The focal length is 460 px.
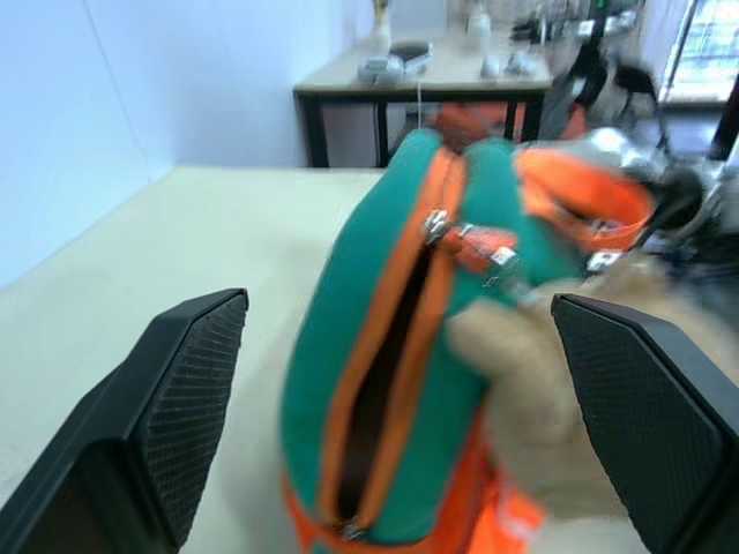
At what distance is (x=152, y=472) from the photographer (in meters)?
0.060

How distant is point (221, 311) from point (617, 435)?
0.076 m

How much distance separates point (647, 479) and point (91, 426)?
0.264 ft

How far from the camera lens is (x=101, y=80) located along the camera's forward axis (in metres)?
0.630

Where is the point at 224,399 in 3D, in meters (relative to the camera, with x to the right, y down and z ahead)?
(-0.028, 0.024, 0.089)

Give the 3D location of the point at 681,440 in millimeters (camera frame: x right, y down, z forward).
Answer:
(44, 23, 63)

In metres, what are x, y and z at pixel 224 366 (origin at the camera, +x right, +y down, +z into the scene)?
(-0.029, 0.017, 0.090)

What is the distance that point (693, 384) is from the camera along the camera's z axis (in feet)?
0.205

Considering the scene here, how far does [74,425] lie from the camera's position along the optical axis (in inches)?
2.30

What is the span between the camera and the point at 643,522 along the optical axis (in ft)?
0.234

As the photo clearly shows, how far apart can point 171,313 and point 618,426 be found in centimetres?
8.0

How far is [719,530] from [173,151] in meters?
0.850

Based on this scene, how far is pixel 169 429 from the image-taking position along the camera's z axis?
0.210ft

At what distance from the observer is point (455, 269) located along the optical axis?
16.1cm

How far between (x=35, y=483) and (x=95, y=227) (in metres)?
0.716

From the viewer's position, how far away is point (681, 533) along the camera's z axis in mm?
63

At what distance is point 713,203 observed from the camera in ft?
1.156
